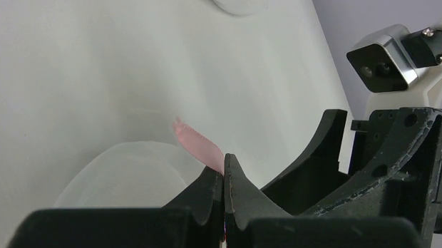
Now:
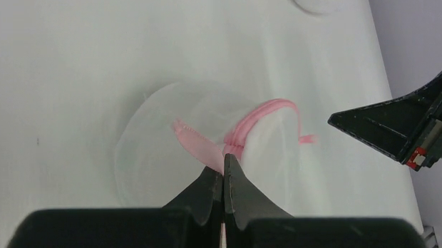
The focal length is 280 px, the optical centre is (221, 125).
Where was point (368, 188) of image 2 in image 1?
hidden
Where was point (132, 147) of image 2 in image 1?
out of view
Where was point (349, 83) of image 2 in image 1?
[293, 81]
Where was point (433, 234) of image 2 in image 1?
hidden
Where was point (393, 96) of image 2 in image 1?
[341, 76]
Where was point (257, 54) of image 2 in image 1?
[180, 88]
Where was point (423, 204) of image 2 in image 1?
hidden
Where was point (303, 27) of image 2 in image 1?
[232, 35]
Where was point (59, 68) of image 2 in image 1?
out of view
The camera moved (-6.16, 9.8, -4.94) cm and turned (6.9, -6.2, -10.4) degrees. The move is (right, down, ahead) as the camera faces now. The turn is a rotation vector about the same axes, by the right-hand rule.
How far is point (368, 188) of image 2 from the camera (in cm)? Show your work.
Same point in image 1: hidden, so can't triangulate
Depth by eye ~ 53.8 cm
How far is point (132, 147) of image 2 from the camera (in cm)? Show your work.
Same point in image 1: out of view, so can't triangulate
Depth by eye ~ 28.1 cm
